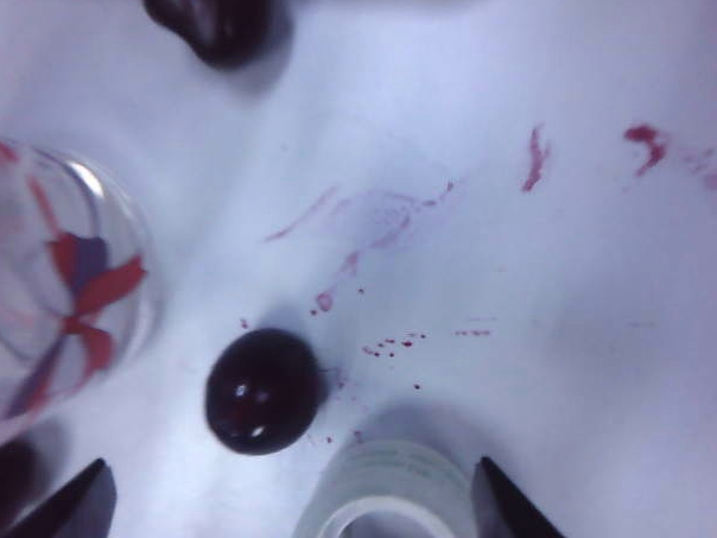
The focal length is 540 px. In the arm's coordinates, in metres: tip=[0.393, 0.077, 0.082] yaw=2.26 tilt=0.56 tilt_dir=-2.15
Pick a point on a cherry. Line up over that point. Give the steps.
Cherry: at (264, 386)
Spot straight below the gripper: (346, 390)
Offset right in the image ≈ -0.015 m
Offset up in the image ≈ 0.006 m
Image right, in the arm's axes = (cos(yaw), sin(yaw)) = (cos(2.26), sin(2.26)) = (-0.636, 0.772)
Image up, in the arm's axes = (-sin(yaw), cos(yaw)) = (-0.772, -0.636)
Move = offset right · image right + offset up · image up = -0.015 · (-0.636, 0.772) + 0.006 · (-0.772, -0.636) = (0.005, -0.015) m
Target = tip + move = (0.393, 0.077) + (0.005, -0.015) = (0.398, 0.062) m
Distance to move = √(0.005² + (-0.015)²) = 0.016 m
Lined up to begin with (within 0.02 m)? 0.016 < 0.02, so yes
